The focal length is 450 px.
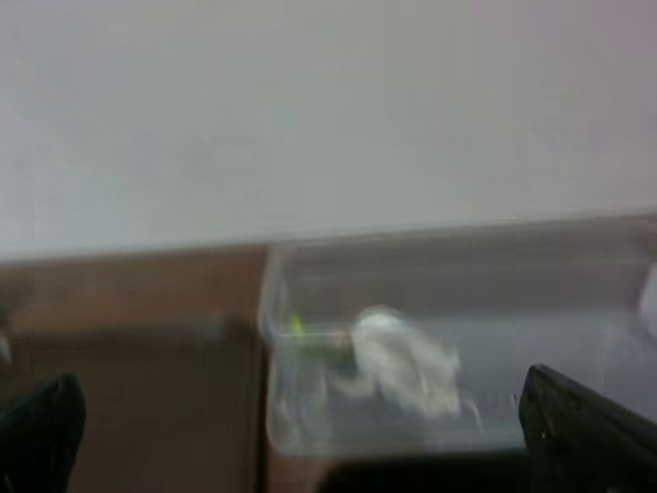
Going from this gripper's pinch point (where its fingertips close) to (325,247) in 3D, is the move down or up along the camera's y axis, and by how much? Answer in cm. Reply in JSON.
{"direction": "up", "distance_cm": 3.4}

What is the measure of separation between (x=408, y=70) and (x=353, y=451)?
1.432ft

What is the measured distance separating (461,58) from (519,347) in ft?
1.14

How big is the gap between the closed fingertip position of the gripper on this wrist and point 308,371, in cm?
19.3

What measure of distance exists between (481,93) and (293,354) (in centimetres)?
44.2

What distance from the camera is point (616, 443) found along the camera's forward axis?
68 millimetres

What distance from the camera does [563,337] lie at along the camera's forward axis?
0.40 meters

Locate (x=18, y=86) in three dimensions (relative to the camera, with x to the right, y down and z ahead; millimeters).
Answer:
(-393, -203, 528)

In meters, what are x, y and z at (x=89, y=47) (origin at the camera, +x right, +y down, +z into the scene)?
(-0.291, -0.243, 0.515)

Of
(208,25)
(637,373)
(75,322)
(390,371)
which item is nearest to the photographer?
(390,371)

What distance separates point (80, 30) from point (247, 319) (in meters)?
0.40

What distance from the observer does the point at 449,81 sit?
0.56 m

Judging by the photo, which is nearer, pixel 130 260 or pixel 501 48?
pixel 501 48

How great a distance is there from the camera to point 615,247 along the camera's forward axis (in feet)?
1.23

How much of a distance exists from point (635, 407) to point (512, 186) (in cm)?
35.0

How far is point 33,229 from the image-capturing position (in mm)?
607

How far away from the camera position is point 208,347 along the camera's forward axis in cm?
41.8

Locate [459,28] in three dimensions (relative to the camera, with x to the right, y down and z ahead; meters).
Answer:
(0.153, -0.257, 0.533)

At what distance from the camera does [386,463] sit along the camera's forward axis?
0.868 ft

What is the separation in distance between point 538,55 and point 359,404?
1.570 feet

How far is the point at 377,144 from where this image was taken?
0.58 metres

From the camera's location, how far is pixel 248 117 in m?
0.56

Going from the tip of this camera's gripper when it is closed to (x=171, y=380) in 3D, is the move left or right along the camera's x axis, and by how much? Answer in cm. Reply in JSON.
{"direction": "left", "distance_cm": 13.0}

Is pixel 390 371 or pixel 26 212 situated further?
pixel 26 212

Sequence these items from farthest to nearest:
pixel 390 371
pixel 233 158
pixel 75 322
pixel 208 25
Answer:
1. pixel 233 158
2. pixel 208 25
3. pixel 75 322
4. pixel 390 371

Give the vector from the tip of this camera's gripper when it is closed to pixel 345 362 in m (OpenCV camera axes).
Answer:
(0.018, 0.038, 0.184)

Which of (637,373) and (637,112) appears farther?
(637,112)
